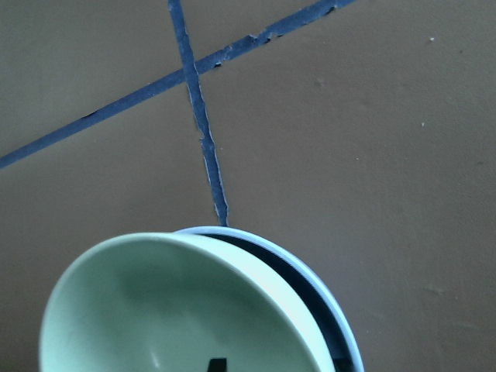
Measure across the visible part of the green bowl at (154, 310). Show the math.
Physical size ≈ 12.8 cm
Edge pixels: (48, 302), (302, 302)
Size in pixels = 302 − 48 = 254 px
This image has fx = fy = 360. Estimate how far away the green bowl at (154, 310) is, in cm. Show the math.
Depth = focal length × physical size ÷ size in pixels = 360 × 12.8 ÷ 254 = 18.1 cm
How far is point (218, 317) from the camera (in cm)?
18.9
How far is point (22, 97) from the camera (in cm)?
31.9
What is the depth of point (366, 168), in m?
0.20
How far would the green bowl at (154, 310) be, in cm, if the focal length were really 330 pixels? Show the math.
Depth = focal length × physical size ÷ size in pixels = 330 × 12.8 ÷ 254 = 16.6 cm
